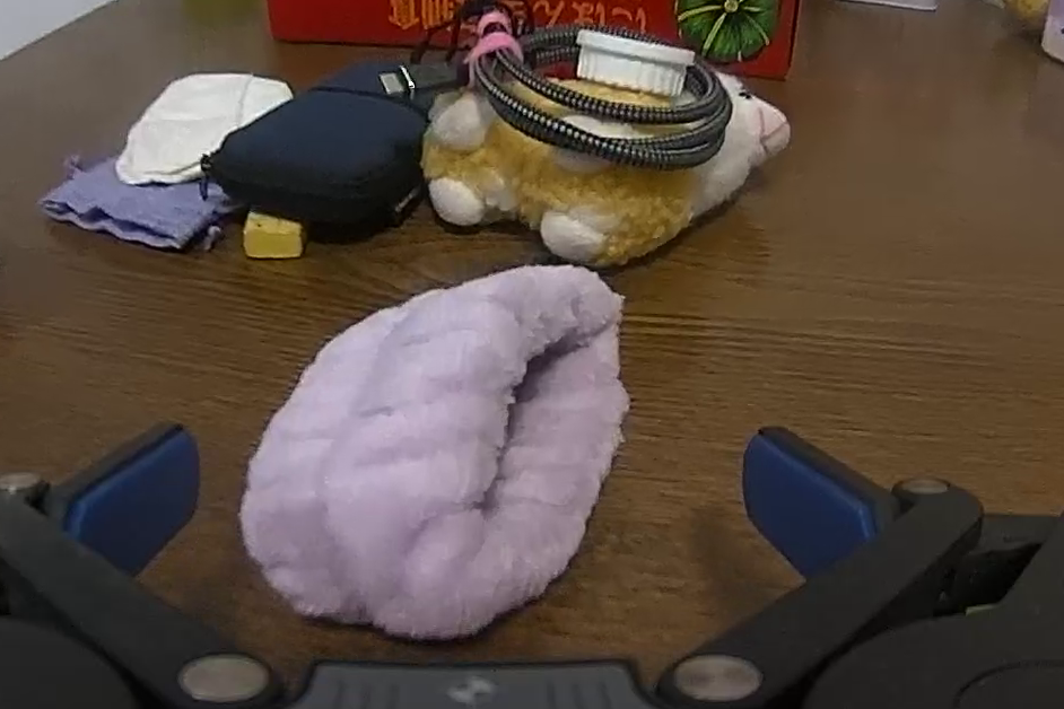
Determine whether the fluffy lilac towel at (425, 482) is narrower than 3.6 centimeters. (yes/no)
No.
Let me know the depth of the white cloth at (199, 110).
~39 centimeters.
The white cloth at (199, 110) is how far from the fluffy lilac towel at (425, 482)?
~29 centimeters.
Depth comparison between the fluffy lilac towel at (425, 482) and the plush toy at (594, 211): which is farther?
The plush toy.
